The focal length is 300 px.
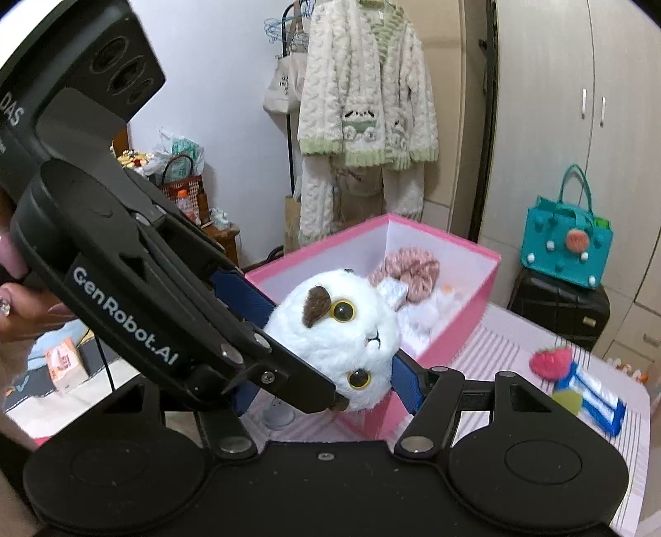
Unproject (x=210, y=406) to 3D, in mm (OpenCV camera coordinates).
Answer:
(-31, 32, 75)

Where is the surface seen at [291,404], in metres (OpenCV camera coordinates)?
(-0.013, 0.045, 0.113)

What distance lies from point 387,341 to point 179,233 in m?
0.116

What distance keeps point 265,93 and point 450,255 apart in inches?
51.07

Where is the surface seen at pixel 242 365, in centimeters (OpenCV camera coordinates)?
(-2.2, 2.0, 7.7)

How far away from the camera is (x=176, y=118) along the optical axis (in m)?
1.063

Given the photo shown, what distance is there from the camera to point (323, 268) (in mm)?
433

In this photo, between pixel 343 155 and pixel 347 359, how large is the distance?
3.106 feet

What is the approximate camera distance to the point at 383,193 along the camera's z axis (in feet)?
4.570

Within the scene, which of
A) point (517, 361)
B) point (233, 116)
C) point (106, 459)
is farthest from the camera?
point (233, 116)

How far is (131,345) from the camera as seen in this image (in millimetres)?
62

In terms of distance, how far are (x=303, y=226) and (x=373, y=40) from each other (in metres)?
0.718

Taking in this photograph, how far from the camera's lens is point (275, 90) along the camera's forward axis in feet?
4.034

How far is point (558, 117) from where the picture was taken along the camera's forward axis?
0.673m

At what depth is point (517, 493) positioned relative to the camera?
0.035 m

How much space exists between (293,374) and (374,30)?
1133 millimetres

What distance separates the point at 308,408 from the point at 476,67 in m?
1.404

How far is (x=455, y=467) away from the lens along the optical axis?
0.046 m

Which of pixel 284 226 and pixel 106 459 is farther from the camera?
pixel 284 226

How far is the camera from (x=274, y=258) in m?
1.727

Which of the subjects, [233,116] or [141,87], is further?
[233,116]

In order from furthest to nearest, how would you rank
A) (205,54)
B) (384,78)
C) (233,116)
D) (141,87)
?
(233,116) → (205,54) → (384,78) → (141,87)

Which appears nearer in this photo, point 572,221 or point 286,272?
point 286,272
